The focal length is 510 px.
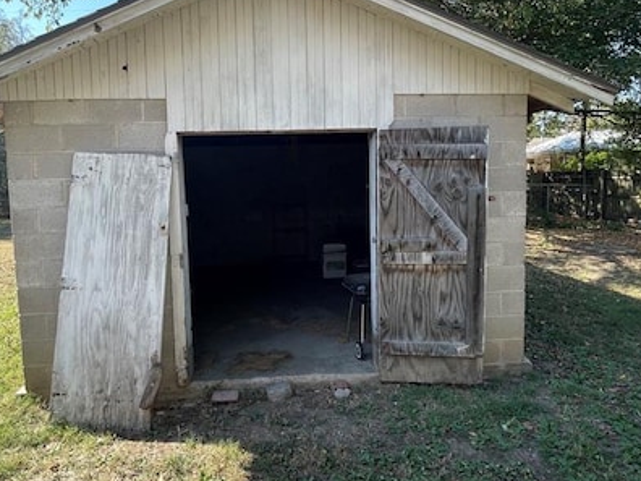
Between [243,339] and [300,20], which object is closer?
[300,20]

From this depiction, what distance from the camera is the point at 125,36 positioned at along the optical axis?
13.2 feet

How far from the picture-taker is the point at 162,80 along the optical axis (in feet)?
13.5

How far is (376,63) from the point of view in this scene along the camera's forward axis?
4.35 meters

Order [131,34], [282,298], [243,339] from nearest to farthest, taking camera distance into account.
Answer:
[131,34] < [243,339] < [282,298]

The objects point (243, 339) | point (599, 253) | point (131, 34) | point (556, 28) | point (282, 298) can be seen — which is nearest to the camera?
point (131, 34)

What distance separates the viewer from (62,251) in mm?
4195

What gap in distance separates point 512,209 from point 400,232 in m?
1.05

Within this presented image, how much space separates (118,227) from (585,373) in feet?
14.5

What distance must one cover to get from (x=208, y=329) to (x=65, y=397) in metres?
2.38

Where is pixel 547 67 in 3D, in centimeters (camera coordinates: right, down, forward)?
(187, -144, 423)

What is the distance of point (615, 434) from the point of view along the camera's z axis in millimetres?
3913

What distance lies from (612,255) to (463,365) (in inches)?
329

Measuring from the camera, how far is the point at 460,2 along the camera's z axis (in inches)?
389

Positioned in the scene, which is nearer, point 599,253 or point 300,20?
point 300,20

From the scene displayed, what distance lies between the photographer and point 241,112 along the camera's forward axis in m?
4.23

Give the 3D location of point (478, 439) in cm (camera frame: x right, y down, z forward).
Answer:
(112, 142, 379)

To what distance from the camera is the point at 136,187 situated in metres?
4.06

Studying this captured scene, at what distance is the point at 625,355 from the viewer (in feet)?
18.0

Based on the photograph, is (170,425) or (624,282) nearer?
(170,425)

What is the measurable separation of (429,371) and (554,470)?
4.47ft

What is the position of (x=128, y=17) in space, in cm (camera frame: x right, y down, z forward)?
(-148, -172, 380)

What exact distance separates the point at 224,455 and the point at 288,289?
16.2 feet
